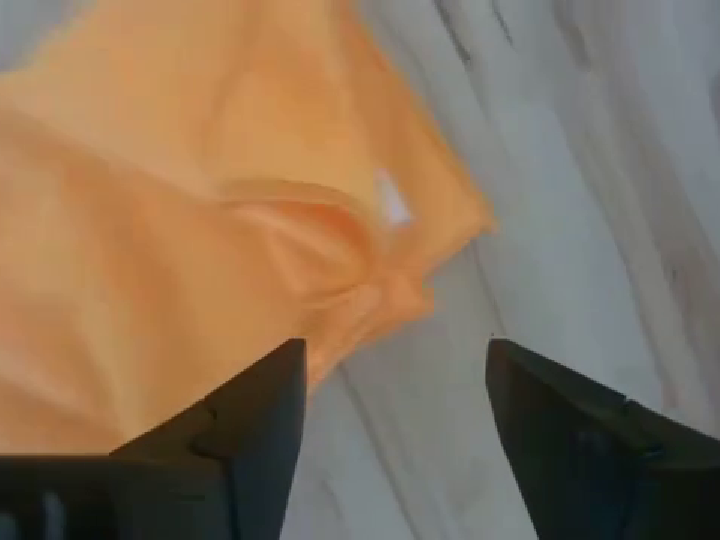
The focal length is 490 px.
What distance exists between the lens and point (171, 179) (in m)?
0.16

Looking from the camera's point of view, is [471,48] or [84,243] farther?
[471,48]

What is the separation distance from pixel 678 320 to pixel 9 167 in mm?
279

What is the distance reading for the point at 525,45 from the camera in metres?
0.20

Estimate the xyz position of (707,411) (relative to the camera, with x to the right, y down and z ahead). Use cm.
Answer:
(16.4, 6.7, 23.0)

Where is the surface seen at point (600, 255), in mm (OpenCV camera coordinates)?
(106, -6, 216)

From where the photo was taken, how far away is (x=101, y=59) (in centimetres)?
16.5

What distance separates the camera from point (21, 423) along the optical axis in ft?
0.59

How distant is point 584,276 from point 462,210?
0.07m

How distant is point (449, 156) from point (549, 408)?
0.454 ft

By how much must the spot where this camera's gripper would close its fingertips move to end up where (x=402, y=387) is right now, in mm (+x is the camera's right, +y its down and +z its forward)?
(10, 31, 100)

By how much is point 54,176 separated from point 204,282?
0.06 metres

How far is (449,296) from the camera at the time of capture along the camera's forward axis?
20.8cm

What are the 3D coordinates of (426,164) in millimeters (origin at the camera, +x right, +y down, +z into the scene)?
(26, -41, 192)

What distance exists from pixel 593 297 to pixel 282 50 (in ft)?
0.54

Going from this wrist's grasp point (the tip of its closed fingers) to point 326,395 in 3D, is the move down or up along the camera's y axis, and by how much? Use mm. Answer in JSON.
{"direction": "down", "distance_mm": 34}

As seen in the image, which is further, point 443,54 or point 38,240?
point 443,54

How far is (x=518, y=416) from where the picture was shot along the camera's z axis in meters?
0.09

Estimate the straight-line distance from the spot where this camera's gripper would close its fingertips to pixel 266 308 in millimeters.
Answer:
88

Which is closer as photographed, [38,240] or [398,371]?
[38,240]

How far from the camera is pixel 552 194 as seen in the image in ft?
0.69

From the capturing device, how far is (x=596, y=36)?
20.7 cm

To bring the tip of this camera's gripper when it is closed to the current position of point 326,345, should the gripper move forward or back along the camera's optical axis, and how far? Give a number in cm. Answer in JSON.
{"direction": "forward", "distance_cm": 7.0}

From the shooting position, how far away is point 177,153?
0.531 ft
